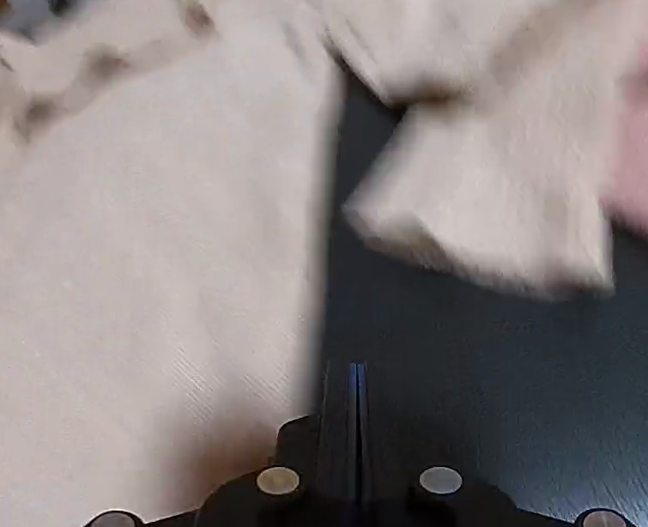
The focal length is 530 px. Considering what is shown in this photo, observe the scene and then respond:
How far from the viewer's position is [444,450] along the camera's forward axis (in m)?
0.140

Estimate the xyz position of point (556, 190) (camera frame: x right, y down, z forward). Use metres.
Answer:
(0.075, -0.023, 0.158)

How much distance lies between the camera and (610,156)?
0.529 feet

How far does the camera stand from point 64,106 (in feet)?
1.088

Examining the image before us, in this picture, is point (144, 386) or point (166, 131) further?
point (166, 131)

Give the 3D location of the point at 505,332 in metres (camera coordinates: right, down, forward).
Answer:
(0.055, 0.021, 0.153)

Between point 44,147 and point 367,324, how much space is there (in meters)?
0.259

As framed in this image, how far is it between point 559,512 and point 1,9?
6.072 feet

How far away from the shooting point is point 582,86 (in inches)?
6.44

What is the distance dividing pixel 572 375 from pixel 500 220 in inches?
2.21

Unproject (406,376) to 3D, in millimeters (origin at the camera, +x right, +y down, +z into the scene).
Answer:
(25, 34, 156)

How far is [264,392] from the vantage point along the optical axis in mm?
166

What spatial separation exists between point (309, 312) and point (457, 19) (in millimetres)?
126

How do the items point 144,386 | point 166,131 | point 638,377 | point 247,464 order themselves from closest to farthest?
point 638,377, point 247,464, point 144,386, point 166,131

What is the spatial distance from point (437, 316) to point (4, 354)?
18.9cm

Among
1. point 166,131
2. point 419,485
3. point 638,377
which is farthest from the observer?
point 166,131

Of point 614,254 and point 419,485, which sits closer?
point 419,485

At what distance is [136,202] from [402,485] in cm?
19.6

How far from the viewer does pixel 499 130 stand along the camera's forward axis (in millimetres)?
178

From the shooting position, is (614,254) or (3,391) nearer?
(614,254)

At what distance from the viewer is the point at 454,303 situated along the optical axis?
0.164 m

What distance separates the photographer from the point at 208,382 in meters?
0.173

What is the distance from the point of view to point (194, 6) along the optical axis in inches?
13.07
